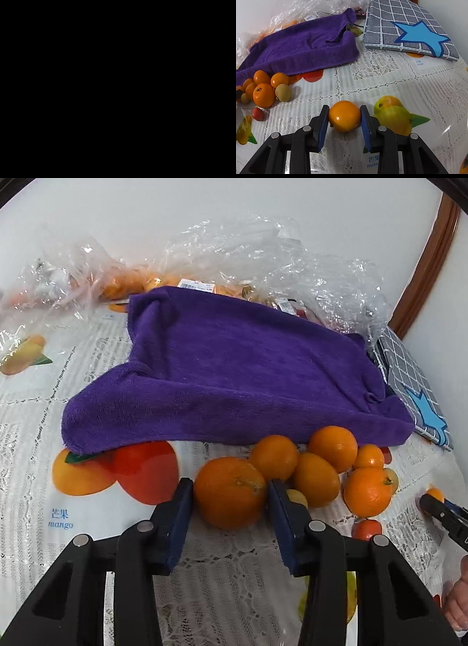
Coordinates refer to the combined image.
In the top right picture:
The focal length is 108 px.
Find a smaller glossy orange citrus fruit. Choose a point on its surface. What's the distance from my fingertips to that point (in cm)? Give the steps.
Where the fingertips would meet: at (345, 110), depth ≈ 12.9 cm
Smaller glossy orange citrus fruit: at (344, 115), depth ≈ 9.5 cm
Forward = object depth − fingertip depth = 9.5 − 12.9 = -3.4 cm
Right of the fingertips ≈ -0.1 cm
Down from the fingertips ≈ -0.4 cm
Straight-line distance = √(forward² + right² + down²) = √((-3.4)² + (-0.1)² + (-0.4)²) = 3.4 cm
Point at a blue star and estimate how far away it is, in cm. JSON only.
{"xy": [409, 31], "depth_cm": 20.0}
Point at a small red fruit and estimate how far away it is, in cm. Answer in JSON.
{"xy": [258, 114], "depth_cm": 12.5}
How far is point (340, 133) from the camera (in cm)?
11.0
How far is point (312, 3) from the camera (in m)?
0.34
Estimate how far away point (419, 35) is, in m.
0.18
